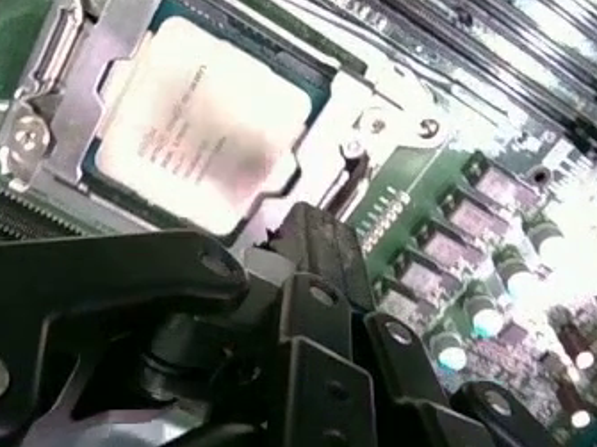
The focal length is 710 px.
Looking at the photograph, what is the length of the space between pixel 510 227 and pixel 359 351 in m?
0.08

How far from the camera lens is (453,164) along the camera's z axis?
18.2 cm

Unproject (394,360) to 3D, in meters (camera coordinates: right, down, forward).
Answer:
(0.016, 0.023, 0.117)

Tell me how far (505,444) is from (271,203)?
0.286 ft

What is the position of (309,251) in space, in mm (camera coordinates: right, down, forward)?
(2, 6, 149)

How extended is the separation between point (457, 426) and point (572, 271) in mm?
112

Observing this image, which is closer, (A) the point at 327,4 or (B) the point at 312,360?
(B) the point at 312,360

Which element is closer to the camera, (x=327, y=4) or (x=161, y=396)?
(x=161, y=396)

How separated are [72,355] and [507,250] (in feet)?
0.43

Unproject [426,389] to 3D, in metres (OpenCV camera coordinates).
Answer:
(0.021, 0.027, 0.114)

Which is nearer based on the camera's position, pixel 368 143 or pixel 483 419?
pixel 483 419

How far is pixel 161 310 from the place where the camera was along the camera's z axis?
0.10 meters

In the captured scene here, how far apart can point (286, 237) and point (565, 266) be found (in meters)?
0.09

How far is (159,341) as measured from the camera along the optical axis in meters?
0.11

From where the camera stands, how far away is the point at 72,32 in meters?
0.16

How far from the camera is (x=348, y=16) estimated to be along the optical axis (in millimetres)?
164

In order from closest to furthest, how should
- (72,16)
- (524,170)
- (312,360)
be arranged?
(312,360) → (72,16) → (524,170)

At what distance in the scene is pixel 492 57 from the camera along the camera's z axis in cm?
16.9

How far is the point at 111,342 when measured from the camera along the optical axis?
10.2cm

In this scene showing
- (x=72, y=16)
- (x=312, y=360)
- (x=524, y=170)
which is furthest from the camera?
(x=524, y=170)

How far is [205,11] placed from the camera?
0.526 feet

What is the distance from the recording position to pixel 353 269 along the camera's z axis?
0.15 metres

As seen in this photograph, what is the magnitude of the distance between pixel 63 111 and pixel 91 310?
8.9cm
